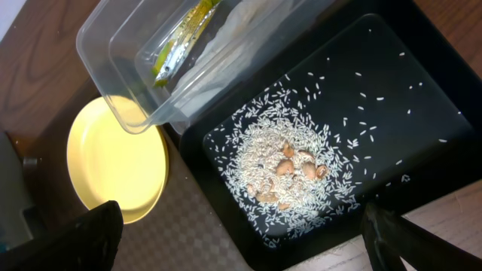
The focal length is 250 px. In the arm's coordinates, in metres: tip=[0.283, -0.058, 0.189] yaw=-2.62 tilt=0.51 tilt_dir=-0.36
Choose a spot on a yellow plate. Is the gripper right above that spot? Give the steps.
Yellow plate: pixel (116, 159)
Where the gripper would land: (297, 158)
Error right in the picture ~ -0.268 m
Error up in the picture ~ -0.015 m
Picture right, in the arm's axes = (cos(yaw), sin(yaw)) = (cos(-2.62), sin(-2.62)) = (-0.867, -0.498)
Picture up, in the arm's axes = (-sin(yaw), cos(yaw)) = (0.498, -0.867)
Move = error right * picture right + error up * picture up = -0.268 * (-0.867, -0.498) + (-0.015) * (0.498, -0.867) = (0.225, 0.146) m
New position = tip + move = (0.283, -0.058) + (0.225, 0.146) = (0.508, 0.088) m
Distance to move = sqrt(0.225**2 + 0.146**2) = 0.268 m
Lined up (within 0.02 m)? 0.268 >= 0.02, so no
